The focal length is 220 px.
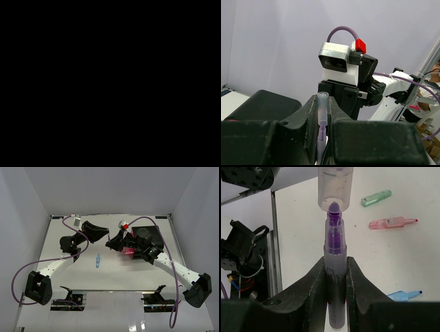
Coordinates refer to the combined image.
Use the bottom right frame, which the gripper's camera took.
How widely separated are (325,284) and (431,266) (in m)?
0.397

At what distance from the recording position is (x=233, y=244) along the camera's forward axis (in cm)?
44.9

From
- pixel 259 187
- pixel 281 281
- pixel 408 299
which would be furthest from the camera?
pixel 281 281

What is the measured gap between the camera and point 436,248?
1.536ft

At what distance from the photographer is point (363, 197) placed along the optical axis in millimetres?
610

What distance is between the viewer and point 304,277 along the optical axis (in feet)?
0.350

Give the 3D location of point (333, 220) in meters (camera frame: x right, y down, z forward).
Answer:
(0.001, -0.012, 0.093)

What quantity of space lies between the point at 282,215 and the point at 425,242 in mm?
403

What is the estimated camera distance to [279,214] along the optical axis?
26.07 inches

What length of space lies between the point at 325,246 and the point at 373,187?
560 mm

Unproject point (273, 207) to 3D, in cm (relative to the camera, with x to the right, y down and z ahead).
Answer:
(-17.5, -12.8, 69.0)

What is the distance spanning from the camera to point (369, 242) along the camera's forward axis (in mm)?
525

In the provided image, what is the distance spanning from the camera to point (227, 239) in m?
0.443

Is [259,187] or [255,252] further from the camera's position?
[255,252]

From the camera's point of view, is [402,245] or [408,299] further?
[402,245]

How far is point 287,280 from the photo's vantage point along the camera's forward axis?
0.530 m

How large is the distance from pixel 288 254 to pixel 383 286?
252 mm
